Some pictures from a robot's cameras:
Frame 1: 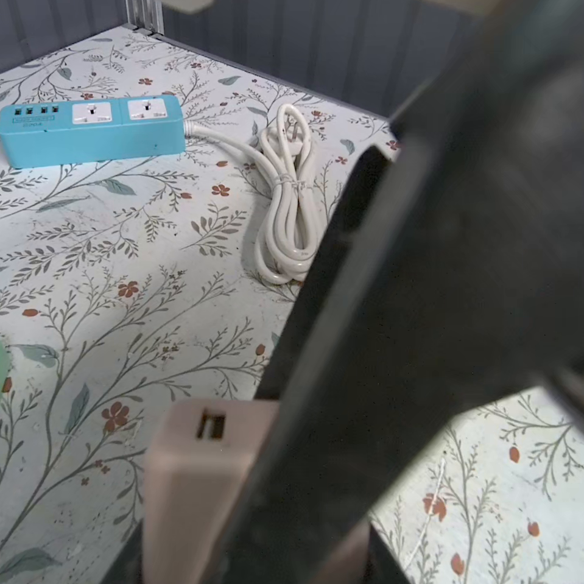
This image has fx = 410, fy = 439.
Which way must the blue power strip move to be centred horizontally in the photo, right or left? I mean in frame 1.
Right
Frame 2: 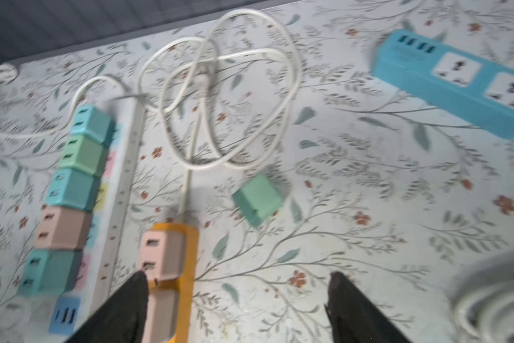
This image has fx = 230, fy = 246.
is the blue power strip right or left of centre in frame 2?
Right
